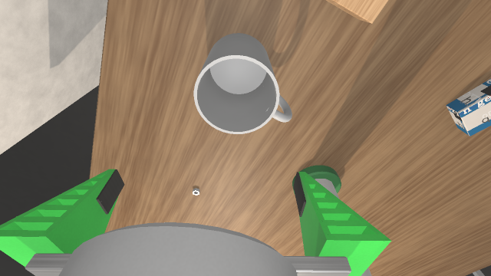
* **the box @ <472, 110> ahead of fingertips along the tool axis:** 18.5 cm
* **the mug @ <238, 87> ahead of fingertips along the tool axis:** 20.3 cm
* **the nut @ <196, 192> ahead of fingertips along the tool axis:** 19.5 cm
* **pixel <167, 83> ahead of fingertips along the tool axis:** 20.6 cm
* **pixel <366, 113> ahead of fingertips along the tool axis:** 20.8 cm
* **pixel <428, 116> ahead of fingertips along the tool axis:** 20.9 cm
